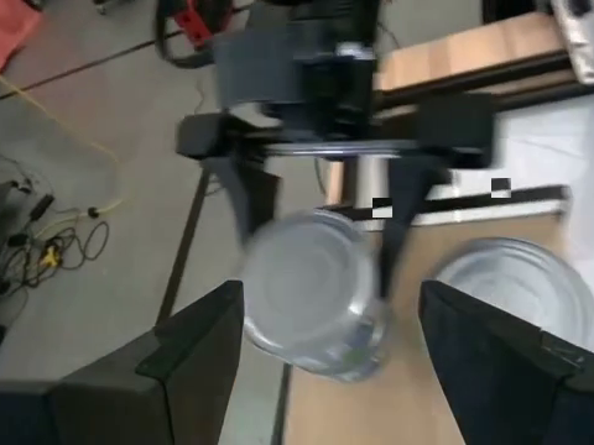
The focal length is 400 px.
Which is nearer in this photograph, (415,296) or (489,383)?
(489,383)

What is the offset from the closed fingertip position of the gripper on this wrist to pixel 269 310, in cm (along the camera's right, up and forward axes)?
(-2.4, -2.5, 9.6)

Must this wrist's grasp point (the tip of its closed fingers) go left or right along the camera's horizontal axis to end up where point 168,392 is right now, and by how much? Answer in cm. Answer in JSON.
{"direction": "left", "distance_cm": 2.9}

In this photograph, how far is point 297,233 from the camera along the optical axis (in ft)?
0.730

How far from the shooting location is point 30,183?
2.864 metres

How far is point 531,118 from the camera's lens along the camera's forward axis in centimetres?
49.8

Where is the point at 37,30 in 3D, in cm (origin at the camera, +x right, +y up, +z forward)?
(-291.3, 216.2, 447.8)

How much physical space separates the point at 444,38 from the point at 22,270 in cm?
267.6

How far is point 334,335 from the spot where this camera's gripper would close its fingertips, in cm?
8.5

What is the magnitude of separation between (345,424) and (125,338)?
174.9 cm

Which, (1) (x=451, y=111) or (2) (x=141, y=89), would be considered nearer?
(1) (x=451, y=111)

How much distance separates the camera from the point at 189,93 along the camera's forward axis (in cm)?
259.3

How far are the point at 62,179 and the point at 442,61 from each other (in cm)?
282.2

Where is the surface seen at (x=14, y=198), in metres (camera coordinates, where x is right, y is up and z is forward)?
(-2.062, 0.176, 2.897)

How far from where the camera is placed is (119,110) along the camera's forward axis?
2.879 metres

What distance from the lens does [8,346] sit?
2.114m

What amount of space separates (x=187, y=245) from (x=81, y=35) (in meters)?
3.178

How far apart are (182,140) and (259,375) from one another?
1.371 meters

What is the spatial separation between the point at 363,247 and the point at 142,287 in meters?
1.880

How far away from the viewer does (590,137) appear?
45.4 centimetres

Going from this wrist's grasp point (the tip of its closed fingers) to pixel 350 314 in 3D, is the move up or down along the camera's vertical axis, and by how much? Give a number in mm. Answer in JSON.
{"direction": "down", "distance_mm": 23}

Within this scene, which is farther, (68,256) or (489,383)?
(68,256)

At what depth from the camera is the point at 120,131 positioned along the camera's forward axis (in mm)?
2724

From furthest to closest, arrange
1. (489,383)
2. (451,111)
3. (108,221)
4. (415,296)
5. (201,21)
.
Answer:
(201,21)
(108,221)
(415,296)
(451,111)
(489,383)

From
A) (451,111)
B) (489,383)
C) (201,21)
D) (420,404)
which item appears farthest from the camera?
(201,21)

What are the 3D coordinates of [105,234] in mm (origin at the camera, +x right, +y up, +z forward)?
(-1068, -66, 2229)

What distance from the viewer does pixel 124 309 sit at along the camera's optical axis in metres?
1.876
